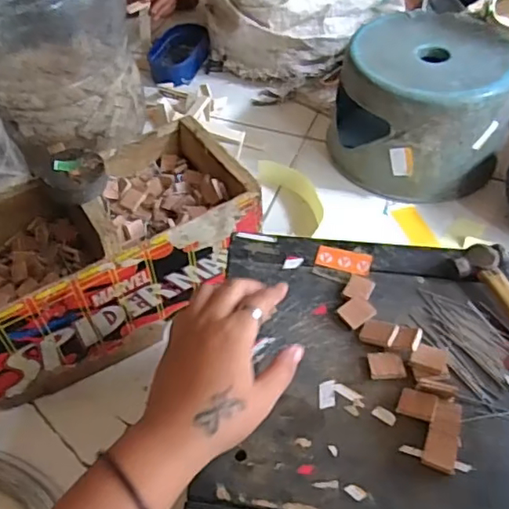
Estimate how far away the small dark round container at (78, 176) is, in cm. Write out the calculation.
Endpoints: (40, 177), (107, 176)
Physical span ≈ 6.6 cm
Span in pixels = √((107 - 40)² + (177 - 176)²) = 67 px
Focal length ≈ 570 px
Distance = focal length · physical span / span in pixels = 570 · 6.6 / 67 = 56.1 cm
